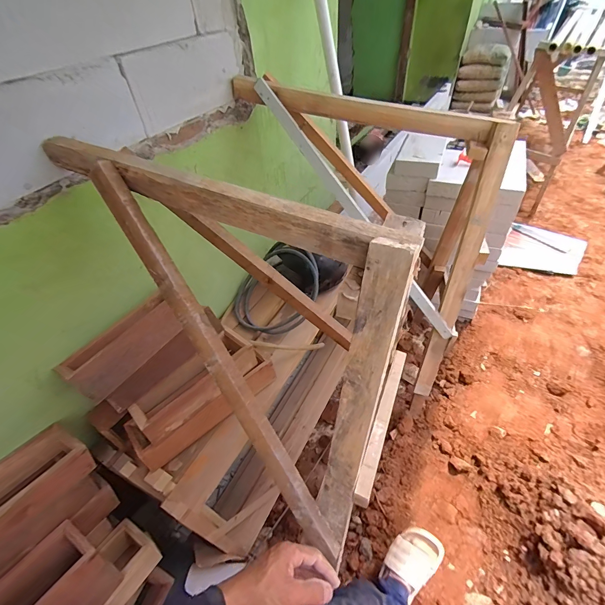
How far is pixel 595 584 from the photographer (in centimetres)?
85.7

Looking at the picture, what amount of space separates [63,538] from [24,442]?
0.277 m

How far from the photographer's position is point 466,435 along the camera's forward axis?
1.441 m

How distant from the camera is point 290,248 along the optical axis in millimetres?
1478

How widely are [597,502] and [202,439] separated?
4.224 feet

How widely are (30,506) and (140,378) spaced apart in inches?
14.79

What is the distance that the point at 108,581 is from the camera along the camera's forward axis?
0.894 meters

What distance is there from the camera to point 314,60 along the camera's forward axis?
1.580m

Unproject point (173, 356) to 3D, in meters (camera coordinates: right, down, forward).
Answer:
(-0.416, 0.175, 1.044)

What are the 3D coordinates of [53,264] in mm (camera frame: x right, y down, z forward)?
(-662, -100, 863)

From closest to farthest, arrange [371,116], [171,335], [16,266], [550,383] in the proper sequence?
[16,266] < [171,335] < [371,116] < [550,383]

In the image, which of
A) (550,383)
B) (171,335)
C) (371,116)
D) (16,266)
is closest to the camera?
(16,266)

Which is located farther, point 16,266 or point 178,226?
point 178,226

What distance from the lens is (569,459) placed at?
126.8cm

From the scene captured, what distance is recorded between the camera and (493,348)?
6.171 ft

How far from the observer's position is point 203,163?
1191mm

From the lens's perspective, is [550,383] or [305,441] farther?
[550,383]

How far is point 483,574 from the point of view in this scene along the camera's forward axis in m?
1.064

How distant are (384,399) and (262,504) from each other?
0.825 metres

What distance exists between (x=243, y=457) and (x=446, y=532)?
2.889ft

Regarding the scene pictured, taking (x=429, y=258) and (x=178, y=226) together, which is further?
(x=429, y=258)

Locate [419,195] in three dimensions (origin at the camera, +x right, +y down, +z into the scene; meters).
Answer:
(0.595, -0.544, 1.646)

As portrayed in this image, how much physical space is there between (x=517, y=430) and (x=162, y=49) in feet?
6.410
